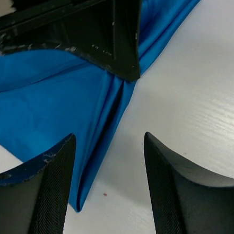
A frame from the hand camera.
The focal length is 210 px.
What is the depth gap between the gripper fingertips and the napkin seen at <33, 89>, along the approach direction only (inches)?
3.6 inches

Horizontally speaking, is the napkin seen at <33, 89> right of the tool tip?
No

